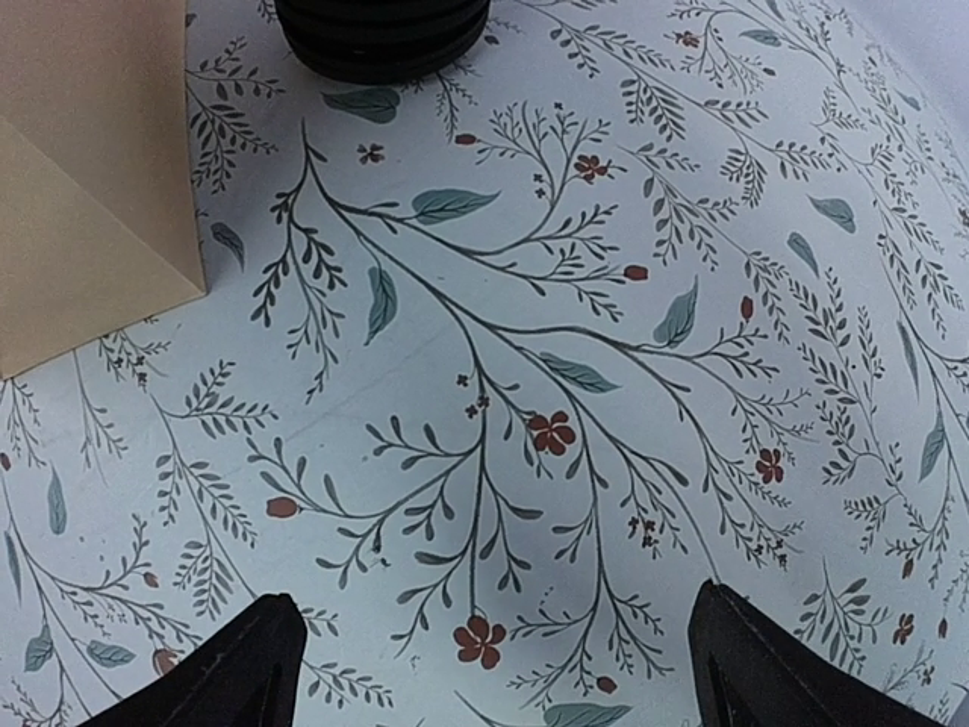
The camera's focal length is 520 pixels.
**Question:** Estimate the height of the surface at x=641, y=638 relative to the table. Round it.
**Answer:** 0.00 meters

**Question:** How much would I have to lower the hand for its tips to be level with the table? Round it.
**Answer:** 0.07 meters

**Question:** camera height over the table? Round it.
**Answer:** 0.17 meters

